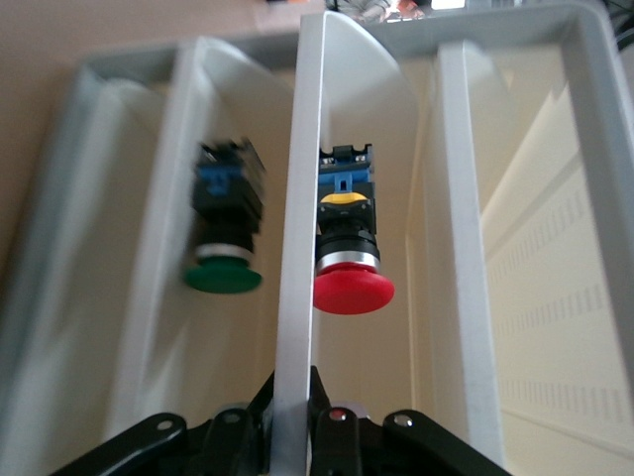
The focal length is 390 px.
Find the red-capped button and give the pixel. x=353, y=272
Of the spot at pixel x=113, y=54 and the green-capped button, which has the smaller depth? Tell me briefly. The green-capped button.
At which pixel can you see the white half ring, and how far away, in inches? The camera can't see the white half ring from here.
